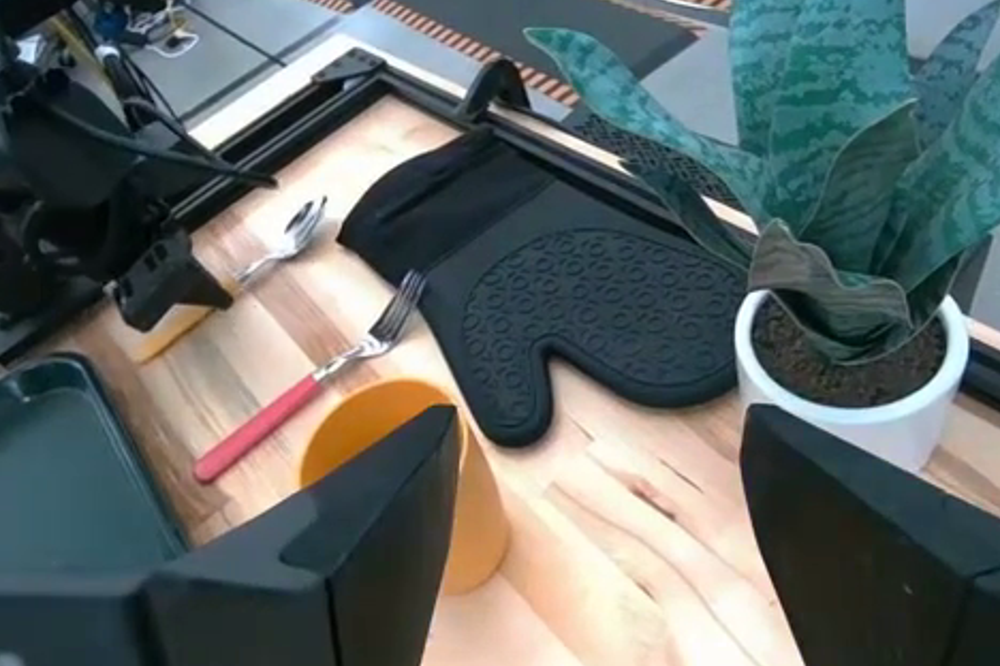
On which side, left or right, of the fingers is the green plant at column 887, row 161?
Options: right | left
right
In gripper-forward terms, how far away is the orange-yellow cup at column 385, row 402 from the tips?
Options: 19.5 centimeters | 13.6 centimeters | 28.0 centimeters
19.5 centimeters
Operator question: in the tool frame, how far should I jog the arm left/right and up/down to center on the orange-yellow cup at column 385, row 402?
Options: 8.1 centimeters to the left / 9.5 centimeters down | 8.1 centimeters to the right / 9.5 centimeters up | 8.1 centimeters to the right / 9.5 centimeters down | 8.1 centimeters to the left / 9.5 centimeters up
8.1 centimeters to the left / 9.5 centimeters down
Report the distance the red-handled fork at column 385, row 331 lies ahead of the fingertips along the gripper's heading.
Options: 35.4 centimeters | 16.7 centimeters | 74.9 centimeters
35.4 centimeters
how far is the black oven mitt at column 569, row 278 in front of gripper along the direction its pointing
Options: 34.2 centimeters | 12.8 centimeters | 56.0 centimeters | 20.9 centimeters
34.2 centimeters
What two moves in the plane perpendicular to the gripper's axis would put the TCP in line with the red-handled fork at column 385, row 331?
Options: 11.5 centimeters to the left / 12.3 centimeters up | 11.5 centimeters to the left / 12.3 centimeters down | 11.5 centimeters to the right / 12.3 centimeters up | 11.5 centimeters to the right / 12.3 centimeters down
11.5 centimeters to the left / 12.3 centimeters down
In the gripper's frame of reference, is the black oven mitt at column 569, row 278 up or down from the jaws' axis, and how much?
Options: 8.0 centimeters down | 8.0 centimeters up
8.0 centimeters down
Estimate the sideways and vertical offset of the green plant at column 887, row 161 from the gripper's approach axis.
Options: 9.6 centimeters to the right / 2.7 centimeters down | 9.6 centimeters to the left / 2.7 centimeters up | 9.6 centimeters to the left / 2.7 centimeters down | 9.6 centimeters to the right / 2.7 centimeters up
9.6 centimeters to the right / 2.7 centimeters up
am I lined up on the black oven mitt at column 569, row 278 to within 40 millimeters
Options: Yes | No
No
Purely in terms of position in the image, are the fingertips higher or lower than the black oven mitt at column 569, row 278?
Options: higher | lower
lower
